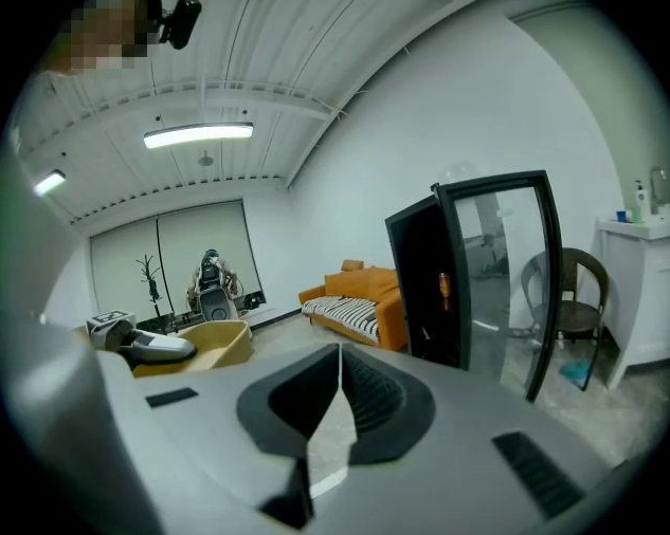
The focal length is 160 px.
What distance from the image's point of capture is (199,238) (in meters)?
2.434

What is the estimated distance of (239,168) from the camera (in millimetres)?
2354

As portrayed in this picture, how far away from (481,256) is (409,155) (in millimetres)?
1266

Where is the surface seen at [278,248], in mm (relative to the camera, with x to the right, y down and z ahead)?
(-1098, -361, 3038)

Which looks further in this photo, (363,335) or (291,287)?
(291,287)

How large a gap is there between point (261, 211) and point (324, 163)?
1.569m

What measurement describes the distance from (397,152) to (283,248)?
100.05 inches

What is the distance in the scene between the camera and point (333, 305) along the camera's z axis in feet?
6.065

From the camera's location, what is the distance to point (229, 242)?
2715mm

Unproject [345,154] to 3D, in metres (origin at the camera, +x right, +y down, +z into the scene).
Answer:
(0.126, -1.420, 1.764)

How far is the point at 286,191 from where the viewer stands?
3.197 meters

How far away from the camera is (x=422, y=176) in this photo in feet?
3.660

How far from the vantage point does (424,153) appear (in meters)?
1.034

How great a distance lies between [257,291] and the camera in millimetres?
2918

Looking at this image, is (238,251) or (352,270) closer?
(352,270)

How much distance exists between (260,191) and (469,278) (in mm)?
3543

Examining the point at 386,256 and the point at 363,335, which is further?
the point at 386,256

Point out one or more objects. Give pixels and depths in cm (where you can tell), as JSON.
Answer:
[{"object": "fridge", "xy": [462, 270], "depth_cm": 35.5}, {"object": "container", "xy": [197, 343]}]
